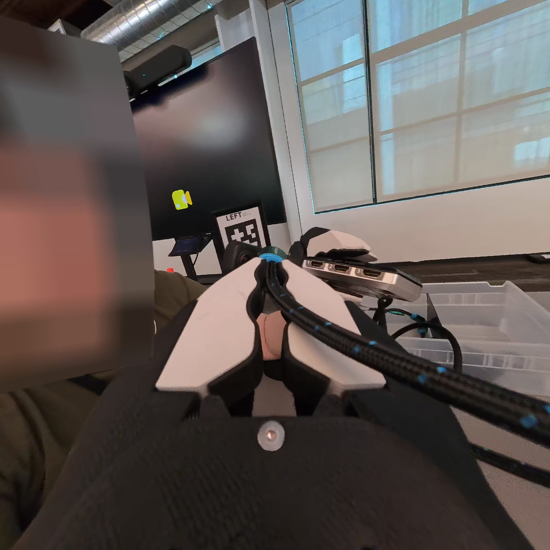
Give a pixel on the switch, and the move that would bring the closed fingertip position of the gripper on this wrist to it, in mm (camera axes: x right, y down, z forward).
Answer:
(383, 278), offset (78, 10, 19)

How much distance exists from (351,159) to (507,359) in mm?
2717

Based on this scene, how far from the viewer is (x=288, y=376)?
7.5 centimetres

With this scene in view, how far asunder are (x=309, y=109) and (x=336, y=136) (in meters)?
0.423

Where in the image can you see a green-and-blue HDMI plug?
(272, 256)

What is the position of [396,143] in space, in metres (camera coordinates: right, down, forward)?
(1.268, -1.373, 2.406)

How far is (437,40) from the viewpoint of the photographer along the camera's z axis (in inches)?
80.69

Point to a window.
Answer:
[416,104]

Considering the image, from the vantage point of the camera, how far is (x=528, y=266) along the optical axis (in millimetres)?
2157

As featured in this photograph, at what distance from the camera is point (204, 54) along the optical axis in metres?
2.579

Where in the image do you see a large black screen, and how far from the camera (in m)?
[208, 143], 1.483 m

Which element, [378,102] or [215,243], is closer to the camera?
[215,243]

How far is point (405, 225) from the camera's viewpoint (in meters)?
2.579

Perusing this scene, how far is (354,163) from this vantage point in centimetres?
259.7

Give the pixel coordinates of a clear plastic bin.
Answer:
(491, 324)

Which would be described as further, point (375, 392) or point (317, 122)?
point (317, 122)

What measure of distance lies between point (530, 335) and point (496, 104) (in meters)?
2.788

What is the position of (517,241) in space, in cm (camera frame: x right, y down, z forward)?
(240.4, -33.7, 229.0)

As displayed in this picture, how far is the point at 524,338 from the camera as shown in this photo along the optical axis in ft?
1.367

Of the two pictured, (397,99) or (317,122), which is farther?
(317,122)

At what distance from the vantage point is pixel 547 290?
5.804ft

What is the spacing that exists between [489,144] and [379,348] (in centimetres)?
314.8
